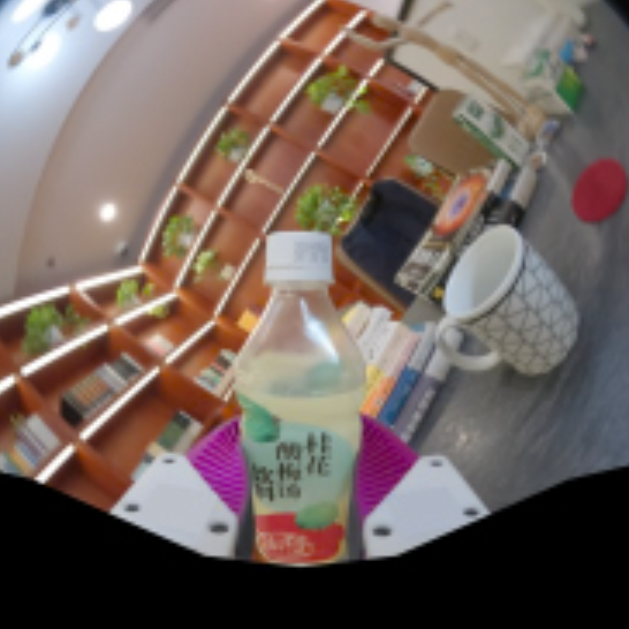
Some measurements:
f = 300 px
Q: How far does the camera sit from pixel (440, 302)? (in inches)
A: 14.2 in
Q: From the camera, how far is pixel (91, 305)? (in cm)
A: 159.4 cm
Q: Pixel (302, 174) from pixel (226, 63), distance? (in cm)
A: 123.5 cm
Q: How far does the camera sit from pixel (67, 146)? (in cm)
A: 107.3 cm
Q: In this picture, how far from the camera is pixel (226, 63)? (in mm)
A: 1769 mm
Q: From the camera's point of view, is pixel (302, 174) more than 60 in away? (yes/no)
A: yes
